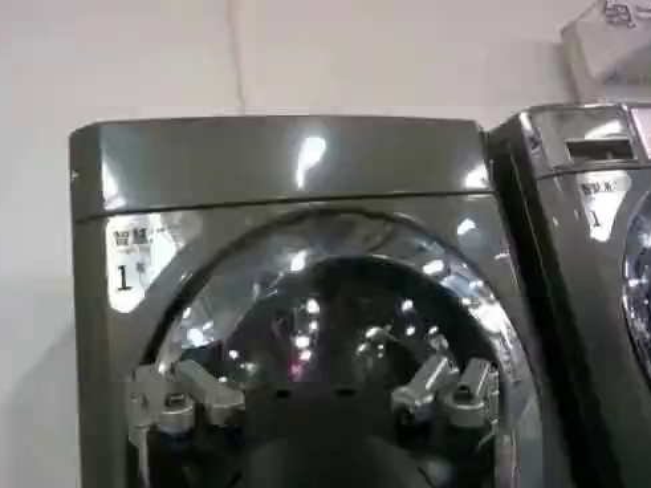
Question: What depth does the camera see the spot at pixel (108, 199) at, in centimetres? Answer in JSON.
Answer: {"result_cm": 51.7}

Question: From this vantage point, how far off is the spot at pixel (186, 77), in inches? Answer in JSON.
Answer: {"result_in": 52.6}

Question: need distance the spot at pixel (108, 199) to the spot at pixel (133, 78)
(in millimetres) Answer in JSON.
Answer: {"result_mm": 928}

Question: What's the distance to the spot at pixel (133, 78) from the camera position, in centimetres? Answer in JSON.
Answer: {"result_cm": 127.0}

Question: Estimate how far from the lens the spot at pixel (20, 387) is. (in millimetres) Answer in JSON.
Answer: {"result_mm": 951}

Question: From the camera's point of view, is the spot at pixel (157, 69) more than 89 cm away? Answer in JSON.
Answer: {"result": true}

